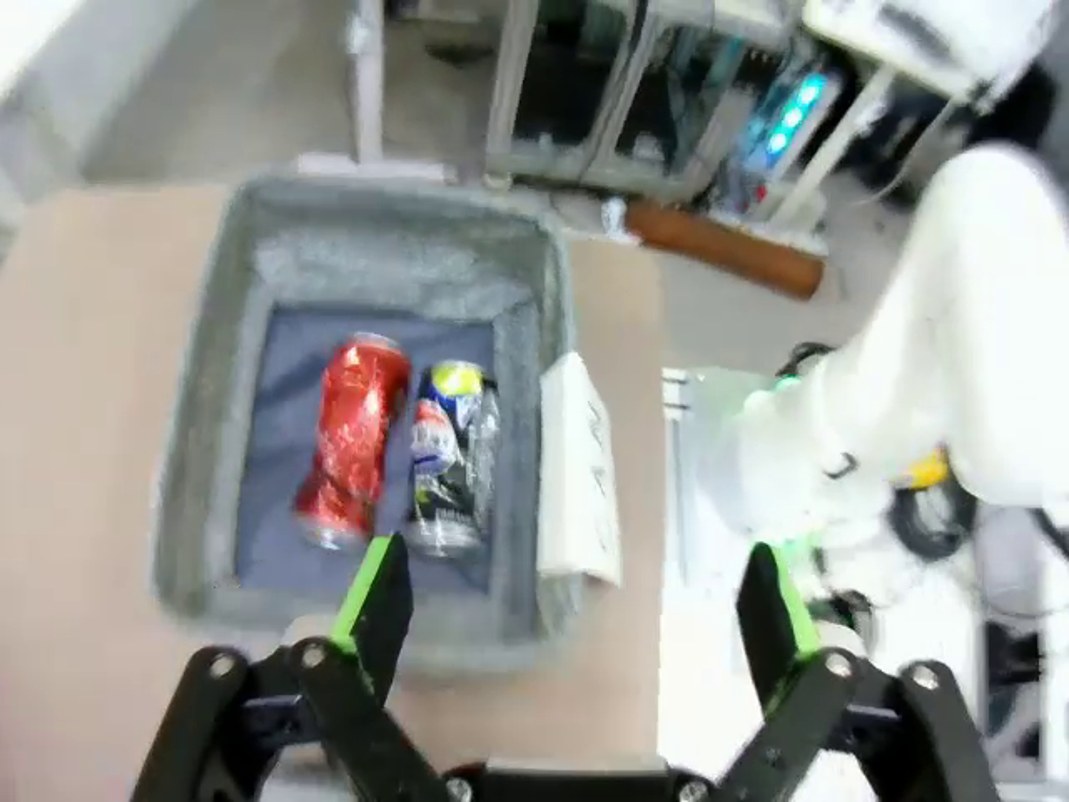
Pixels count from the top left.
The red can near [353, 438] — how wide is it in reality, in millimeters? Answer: Close to 44 mm.
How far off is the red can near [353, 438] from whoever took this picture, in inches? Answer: About 13.8 in.
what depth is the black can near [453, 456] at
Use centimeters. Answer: The camera is 36.5 cm from the black can near [453, 456].
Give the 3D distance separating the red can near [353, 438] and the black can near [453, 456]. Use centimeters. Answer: I'd say 6.2 cm.
